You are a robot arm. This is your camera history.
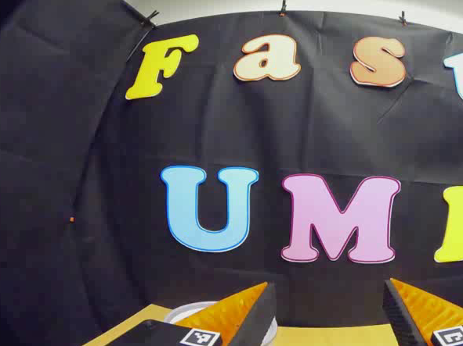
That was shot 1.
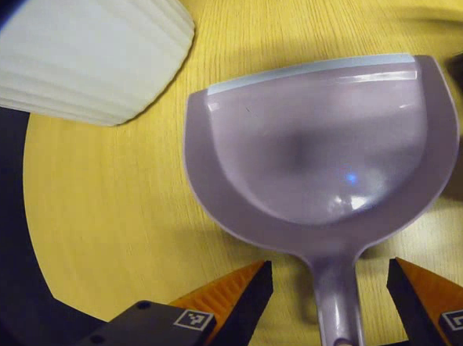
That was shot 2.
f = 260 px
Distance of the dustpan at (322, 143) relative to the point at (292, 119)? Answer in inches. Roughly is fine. approximately 1 inch
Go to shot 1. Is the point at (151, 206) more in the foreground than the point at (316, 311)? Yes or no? no
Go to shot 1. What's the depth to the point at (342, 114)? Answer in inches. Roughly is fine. approximately 27 inches
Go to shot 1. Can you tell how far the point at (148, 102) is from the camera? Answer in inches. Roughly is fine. approximately 37 inches
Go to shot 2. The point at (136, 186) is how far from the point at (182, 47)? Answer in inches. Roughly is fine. approximately 6 inches
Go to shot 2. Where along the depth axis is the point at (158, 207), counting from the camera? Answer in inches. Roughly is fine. approximately 9 inches
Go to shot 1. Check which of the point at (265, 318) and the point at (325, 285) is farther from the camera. the point at (325, 285)
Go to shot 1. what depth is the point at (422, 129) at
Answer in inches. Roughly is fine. approximately 23 inches
